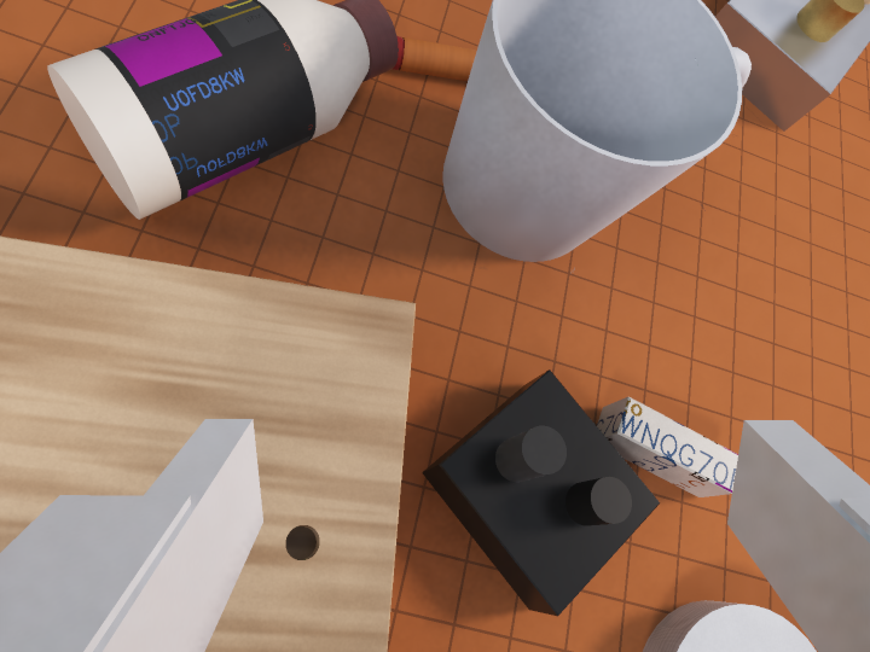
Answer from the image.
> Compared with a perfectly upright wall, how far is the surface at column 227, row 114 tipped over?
Approx. 43 degrees.
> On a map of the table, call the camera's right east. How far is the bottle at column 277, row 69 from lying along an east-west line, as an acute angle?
Approx. 38 degrees.
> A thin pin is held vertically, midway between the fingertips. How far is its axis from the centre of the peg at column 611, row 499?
Approx. 64 millimeters.
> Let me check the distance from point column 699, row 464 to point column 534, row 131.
Approx. 138 millimeters.
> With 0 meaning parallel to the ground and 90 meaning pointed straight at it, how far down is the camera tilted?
Approx. 66 degrees.
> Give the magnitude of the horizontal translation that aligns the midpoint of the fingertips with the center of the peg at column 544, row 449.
Approx. 42 millimeters.
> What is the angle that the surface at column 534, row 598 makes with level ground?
Approx. 90 degrees.
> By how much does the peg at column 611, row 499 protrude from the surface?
Approx. 18 millimeters.
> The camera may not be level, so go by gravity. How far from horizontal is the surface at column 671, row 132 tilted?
Approx. 85 degrees.
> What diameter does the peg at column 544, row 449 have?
Approx. 15 millimeters.
